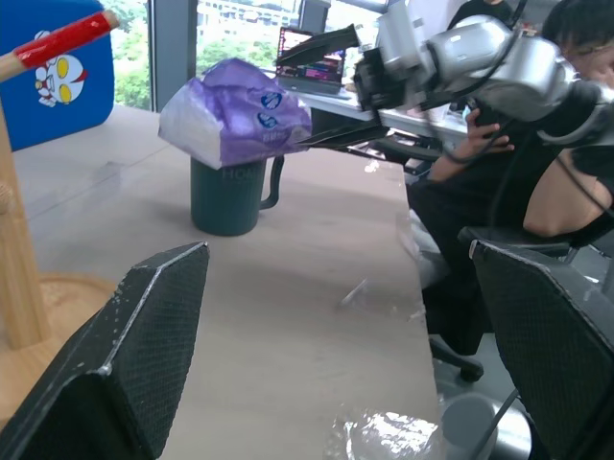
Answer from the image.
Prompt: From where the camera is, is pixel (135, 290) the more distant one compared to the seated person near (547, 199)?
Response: no

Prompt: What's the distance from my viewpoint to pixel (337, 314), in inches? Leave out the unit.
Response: 12.0

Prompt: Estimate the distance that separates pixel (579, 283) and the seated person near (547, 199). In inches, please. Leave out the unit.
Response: 31.8

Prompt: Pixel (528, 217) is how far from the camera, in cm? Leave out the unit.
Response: 77.3

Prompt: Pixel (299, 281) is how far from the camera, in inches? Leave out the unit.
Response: 13.2

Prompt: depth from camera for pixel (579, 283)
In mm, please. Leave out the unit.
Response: 68

